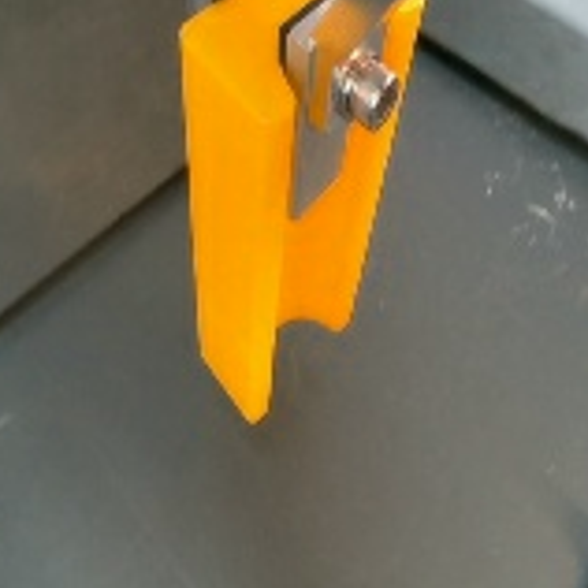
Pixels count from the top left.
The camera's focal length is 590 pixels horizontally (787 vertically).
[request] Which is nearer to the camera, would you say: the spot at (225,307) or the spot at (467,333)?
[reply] spot at (225,307)
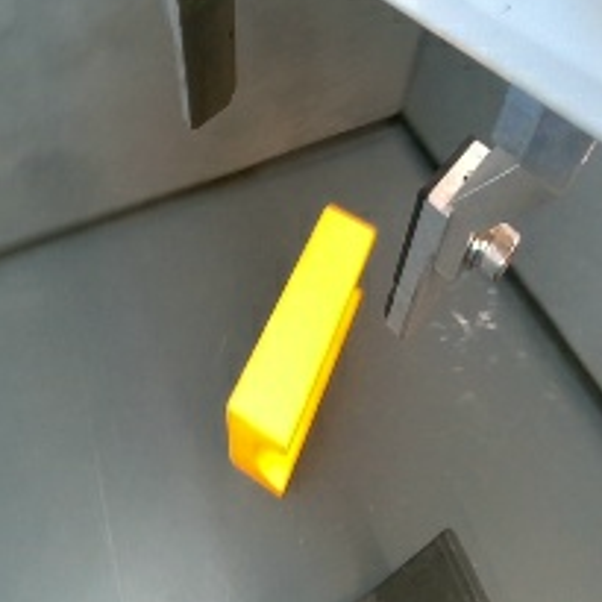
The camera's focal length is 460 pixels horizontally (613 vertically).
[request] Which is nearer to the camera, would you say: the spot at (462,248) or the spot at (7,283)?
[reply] spot at (462,248)
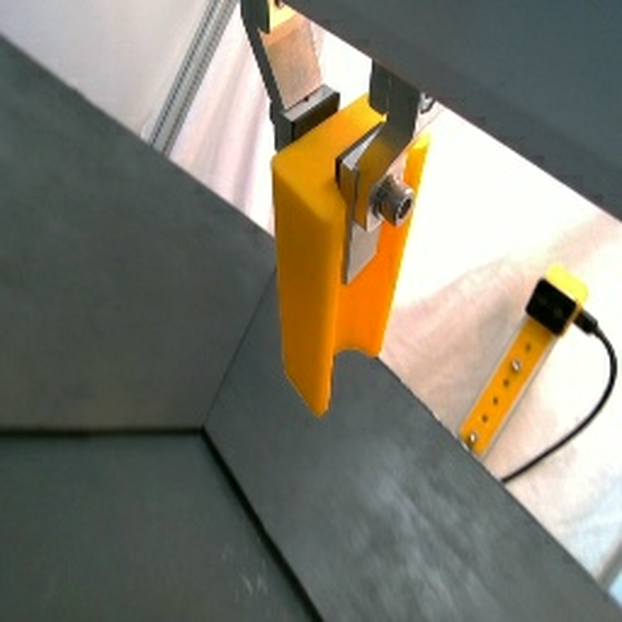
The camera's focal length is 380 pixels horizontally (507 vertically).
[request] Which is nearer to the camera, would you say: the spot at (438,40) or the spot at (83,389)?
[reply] spot at (438,40)
